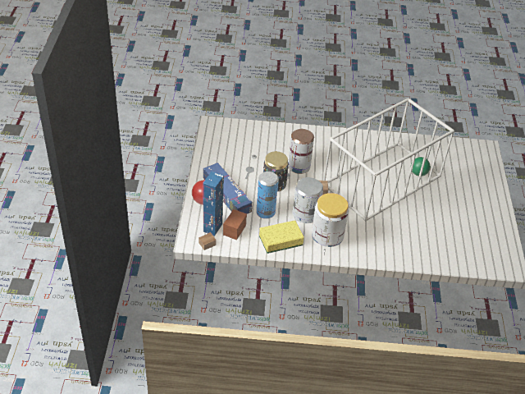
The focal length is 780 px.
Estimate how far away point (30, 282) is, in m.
2.766
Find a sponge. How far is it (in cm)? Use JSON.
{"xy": [281, 236], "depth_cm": 202.2}
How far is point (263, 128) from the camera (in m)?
2.380
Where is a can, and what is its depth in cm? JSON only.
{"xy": [300, 151], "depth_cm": 217.7}
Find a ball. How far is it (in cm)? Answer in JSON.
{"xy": [418, 167], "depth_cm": 222.6}
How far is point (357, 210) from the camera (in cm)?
213.9
